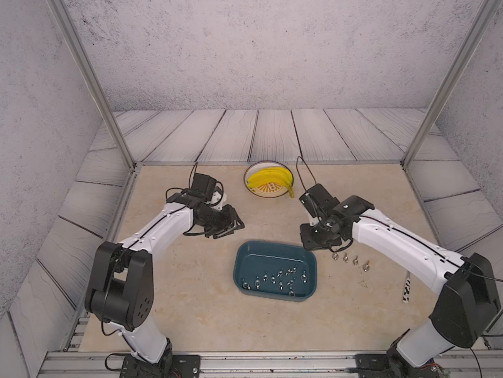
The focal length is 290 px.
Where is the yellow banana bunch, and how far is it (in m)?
(281, 176), 1.118 m
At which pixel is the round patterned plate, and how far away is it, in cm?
(266, 190), 113.4 cm
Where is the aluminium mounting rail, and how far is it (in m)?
(461, 372), 0.753 m
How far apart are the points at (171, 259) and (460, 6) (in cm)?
114.8
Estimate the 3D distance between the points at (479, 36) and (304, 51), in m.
0.51
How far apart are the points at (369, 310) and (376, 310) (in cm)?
1.9
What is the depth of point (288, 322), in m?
0.83
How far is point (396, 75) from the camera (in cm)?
97.7
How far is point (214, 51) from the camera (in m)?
0.93
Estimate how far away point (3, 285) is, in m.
0.64
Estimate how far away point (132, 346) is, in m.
0.58
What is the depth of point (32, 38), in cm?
72.4
